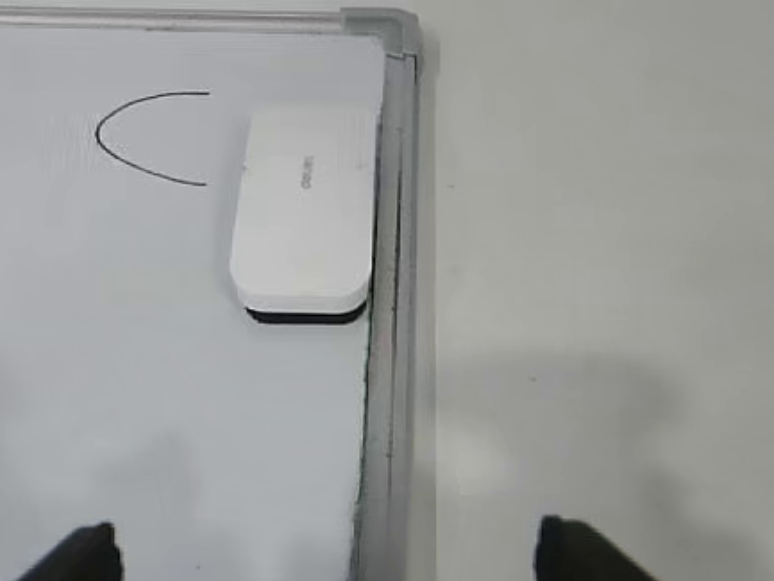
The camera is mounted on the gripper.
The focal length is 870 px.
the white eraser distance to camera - 40 cm
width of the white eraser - 6 cm
